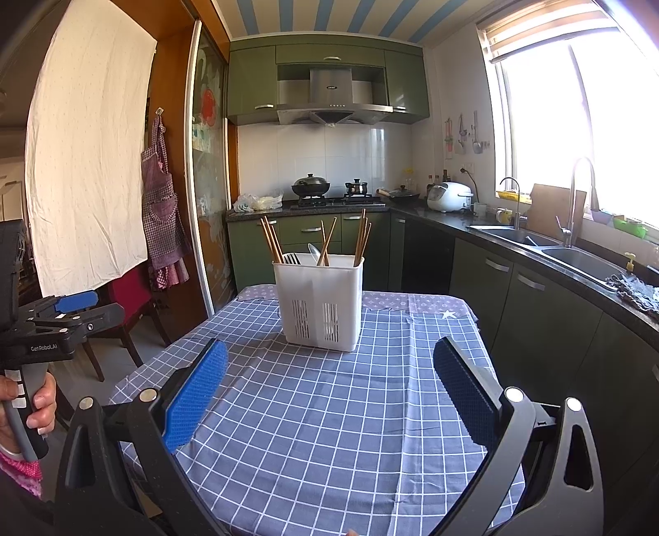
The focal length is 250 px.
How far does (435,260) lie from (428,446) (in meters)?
1.205

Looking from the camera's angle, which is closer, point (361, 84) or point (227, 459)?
point (227, 459)

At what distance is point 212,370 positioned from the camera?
0.095 m

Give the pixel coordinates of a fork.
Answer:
[291,259]

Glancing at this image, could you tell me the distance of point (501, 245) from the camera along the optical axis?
2.557 feet

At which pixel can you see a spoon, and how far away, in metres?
(314,252), 0.422 metres

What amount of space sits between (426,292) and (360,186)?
109.6cm

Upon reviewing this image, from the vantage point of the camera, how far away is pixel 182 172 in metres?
1.147

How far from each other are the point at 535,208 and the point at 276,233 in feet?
5.777

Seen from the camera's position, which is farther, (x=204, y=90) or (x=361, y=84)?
(x=361, y=84)

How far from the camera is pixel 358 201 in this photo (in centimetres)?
208.1

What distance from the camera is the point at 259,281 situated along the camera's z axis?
200.9 cm

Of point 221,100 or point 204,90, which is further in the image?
point 221,100

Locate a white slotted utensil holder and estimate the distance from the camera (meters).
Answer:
[320, 303], 0.407 meters

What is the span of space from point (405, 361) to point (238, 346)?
30.6 centimetres

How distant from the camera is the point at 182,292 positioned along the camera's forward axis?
1400 mm

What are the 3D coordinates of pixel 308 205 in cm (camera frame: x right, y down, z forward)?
(-15.1, -54.6, 202.0)

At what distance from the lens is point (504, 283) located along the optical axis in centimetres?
77.6

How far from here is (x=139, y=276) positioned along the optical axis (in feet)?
3.994

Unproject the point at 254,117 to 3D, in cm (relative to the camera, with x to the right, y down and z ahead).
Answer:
(-62.4, -133.1, 182.9)

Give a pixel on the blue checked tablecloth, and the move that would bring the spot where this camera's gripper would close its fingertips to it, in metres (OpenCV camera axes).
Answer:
(330,412), offset (0.003, 0.152, 0.174)
